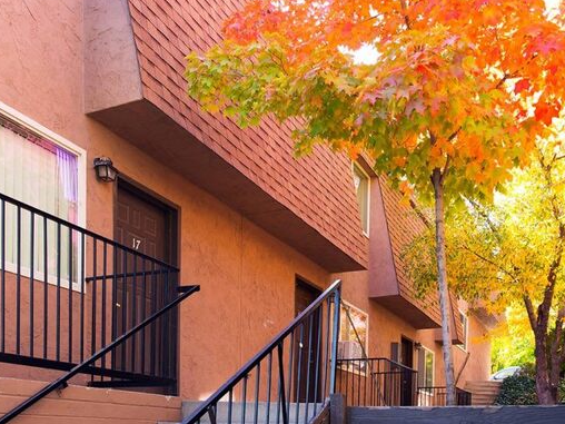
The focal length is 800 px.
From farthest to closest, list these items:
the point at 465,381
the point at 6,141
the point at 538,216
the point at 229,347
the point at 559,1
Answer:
the point at 465,381 > the point at 538,216 > the point at 229,347 > the point at 559,1 > the point at 6,141

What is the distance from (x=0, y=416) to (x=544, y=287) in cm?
1029

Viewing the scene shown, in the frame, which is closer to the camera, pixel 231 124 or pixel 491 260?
pixel 231 124

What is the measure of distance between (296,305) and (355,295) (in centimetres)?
254

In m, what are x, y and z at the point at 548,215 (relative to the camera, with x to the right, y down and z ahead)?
(4.13, 0.05, 12.28)

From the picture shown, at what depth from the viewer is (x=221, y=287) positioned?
29.9ft

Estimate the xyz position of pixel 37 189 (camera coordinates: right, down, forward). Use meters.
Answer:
(-1.94, -0.18, 6.43)

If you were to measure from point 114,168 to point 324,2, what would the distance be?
2526 mm

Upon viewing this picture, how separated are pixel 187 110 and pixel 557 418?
14.0ft

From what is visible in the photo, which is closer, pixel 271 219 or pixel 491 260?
pixel 271 219

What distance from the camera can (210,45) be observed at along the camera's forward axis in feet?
27.1

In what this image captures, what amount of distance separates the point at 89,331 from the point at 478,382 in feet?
67.8

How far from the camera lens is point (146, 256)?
6.31 metres

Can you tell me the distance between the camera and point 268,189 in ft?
29.6

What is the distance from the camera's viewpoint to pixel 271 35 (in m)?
7.30

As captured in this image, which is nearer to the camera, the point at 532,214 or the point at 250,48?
the point at 250,48

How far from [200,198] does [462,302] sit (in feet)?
58.3

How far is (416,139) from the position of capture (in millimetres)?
6962

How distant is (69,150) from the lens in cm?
677

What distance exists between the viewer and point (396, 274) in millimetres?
14646

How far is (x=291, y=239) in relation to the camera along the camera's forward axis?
36.1ft

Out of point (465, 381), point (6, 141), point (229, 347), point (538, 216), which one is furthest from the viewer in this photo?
point (465, 381)

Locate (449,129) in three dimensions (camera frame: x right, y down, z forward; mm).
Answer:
(1355, -667, 6439)
